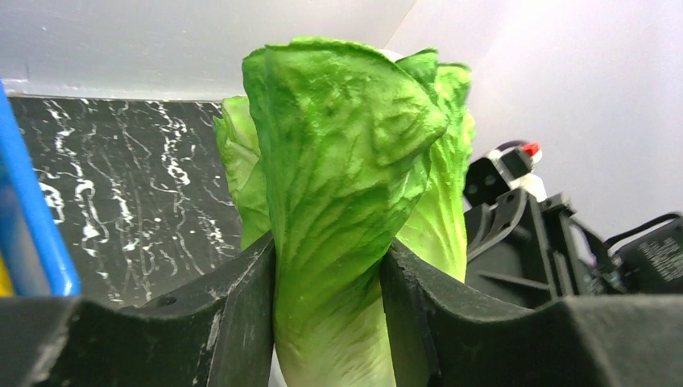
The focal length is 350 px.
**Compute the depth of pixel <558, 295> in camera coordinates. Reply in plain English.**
The distance from the camera to pixel <558, 295> is 205mm.

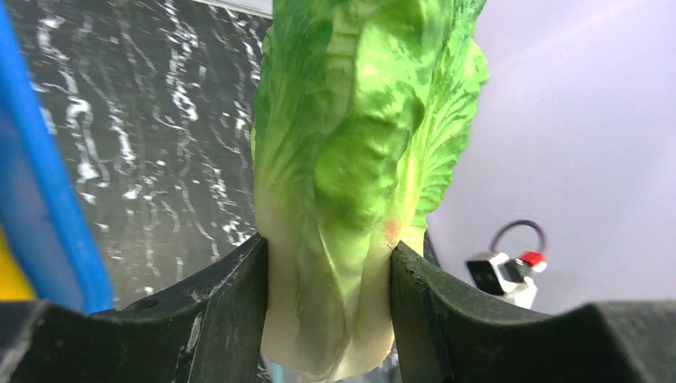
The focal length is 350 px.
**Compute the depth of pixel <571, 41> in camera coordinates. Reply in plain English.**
The distance from the camera to pixel <571, 41> is 664mm.

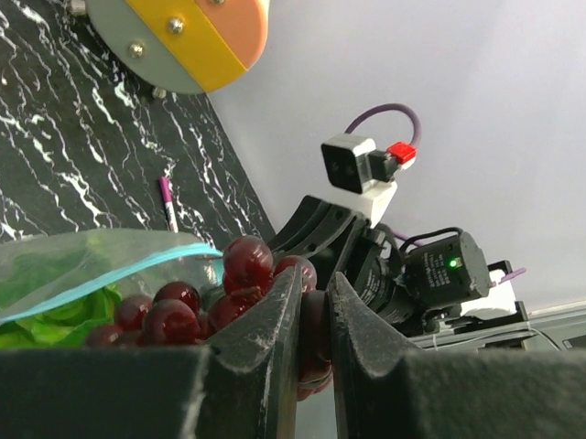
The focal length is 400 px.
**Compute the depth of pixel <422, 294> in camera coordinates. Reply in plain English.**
The distance from the camera to pixel <422, 294> is 324mm.

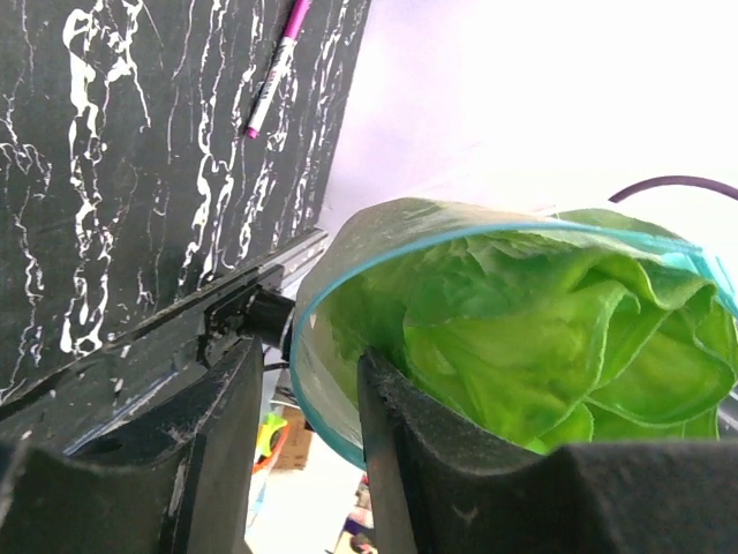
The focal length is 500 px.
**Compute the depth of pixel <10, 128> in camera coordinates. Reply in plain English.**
The distance from the camera to pixel <10, 128> is 216mm.

